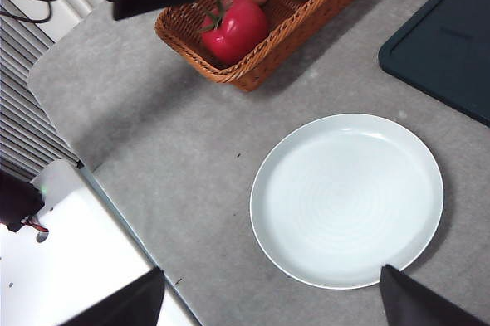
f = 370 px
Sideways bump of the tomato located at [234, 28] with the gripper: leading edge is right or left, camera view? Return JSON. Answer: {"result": "left"}
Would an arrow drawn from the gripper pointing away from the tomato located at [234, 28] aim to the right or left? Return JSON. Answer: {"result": "right"}
